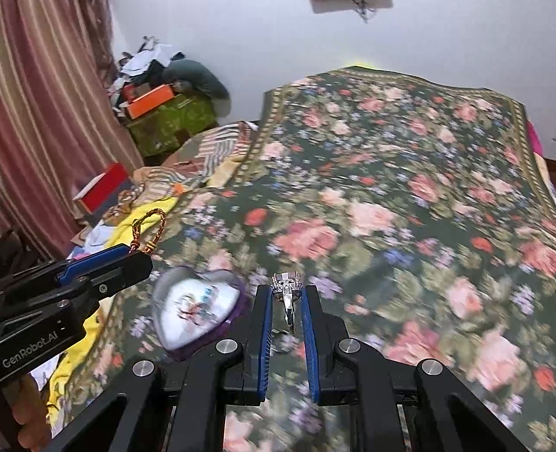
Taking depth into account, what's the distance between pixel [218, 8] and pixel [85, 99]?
They're about 1.027m apart.

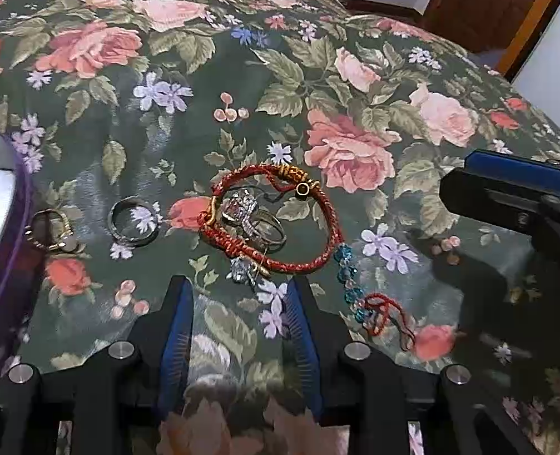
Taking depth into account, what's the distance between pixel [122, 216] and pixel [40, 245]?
They're about 0.038m apart.

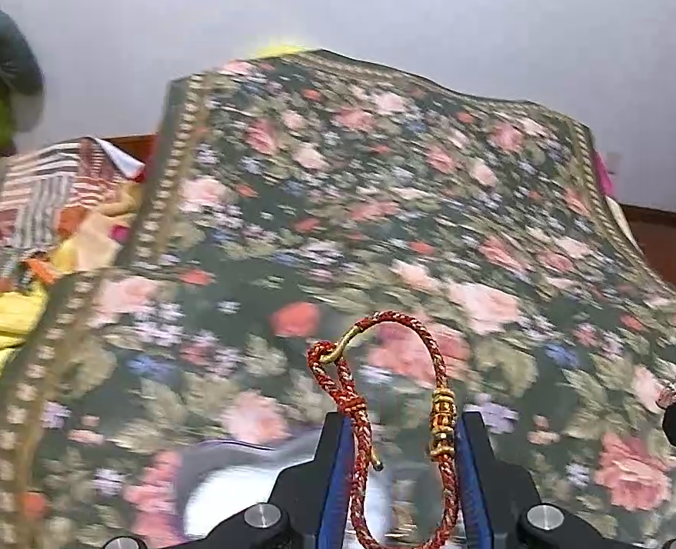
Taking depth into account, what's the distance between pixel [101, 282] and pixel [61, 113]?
They're about 1.426m apart.

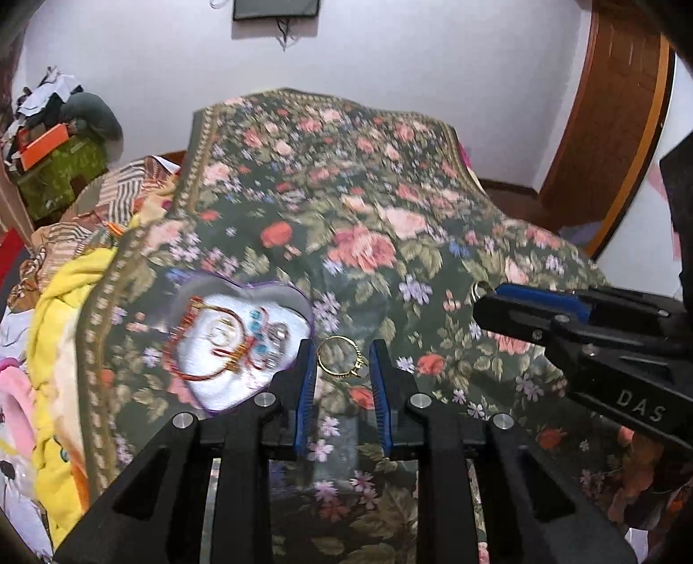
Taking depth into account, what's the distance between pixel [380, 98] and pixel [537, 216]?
They're about 1.419m apart.

